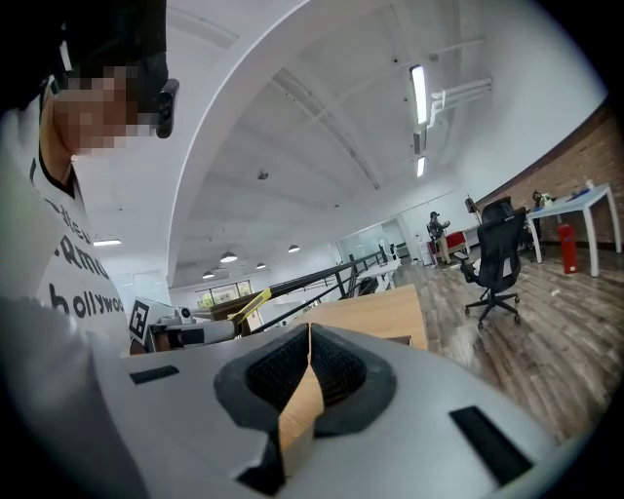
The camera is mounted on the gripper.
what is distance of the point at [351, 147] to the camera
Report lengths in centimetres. 284.5 centimetres
